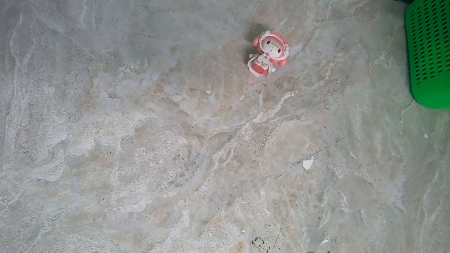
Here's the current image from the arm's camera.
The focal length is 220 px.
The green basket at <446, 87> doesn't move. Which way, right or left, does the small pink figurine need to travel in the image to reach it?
right
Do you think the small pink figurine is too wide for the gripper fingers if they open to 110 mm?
no
